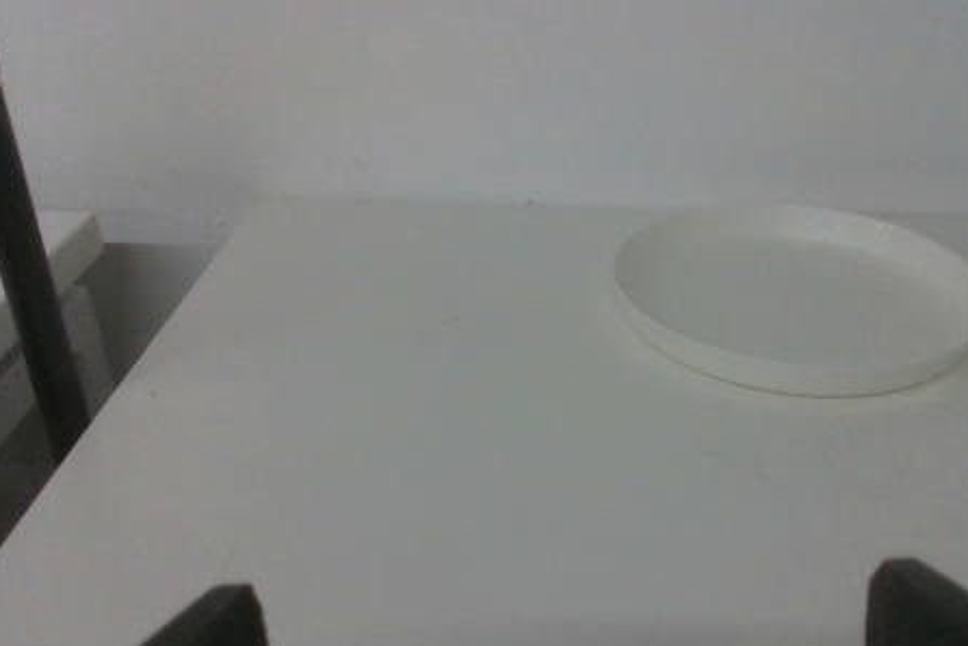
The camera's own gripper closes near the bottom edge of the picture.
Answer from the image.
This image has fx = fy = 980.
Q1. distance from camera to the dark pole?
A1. approximately 42.5 centimeters

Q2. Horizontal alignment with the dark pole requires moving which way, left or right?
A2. left

